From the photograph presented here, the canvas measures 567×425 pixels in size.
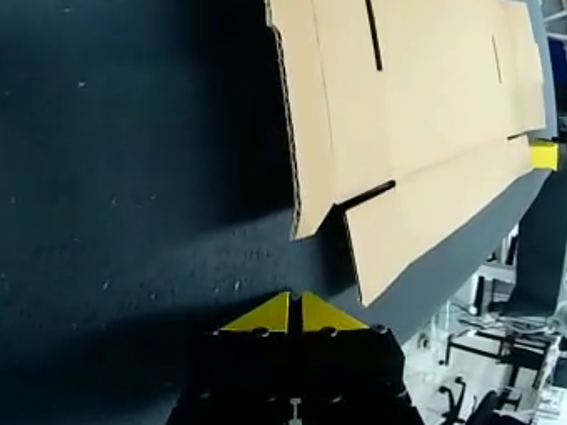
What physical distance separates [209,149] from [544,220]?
129.2 centimetres

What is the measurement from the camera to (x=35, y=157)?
0.208ft

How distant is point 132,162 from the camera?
7.8 cm

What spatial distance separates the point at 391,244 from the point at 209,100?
0.284 ft

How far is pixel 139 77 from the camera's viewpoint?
76 mm

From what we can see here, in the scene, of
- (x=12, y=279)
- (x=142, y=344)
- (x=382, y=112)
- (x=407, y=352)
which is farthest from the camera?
(x=407, y=352)

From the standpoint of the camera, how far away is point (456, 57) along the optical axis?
7.14 inches

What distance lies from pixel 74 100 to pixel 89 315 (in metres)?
0.051

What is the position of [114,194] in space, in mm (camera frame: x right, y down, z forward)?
(-40, -3, 76)

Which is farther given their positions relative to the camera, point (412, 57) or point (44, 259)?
point (412, 57)

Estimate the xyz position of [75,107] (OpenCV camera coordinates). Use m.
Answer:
(-0.047, -0.022, 0.067)

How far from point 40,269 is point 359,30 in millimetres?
132

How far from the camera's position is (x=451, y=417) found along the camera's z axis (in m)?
2.249

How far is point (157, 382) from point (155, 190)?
55 millimetres

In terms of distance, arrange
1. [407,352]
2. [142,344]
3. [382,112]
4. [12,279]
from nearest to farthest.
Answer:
[12,279] < [142,344] < [382,112] < [407,352]

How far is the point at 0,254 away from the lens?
2.36 inches

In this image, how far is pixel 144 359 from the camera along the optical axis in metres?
0.085

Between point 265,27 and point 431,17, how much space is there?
11.8cm

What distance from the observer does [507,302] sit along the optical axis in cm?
117.3

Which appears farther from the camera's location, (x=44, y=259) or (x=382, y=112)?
(x=382, y=112)

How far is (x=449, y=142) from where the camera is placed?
17.8cm

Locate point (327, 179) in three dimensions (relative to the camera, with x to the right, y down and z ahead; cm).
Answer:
(1.3, -0.9, 10.0)

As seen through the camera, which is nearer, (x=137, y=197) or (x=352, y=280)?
(x=137, y=197)
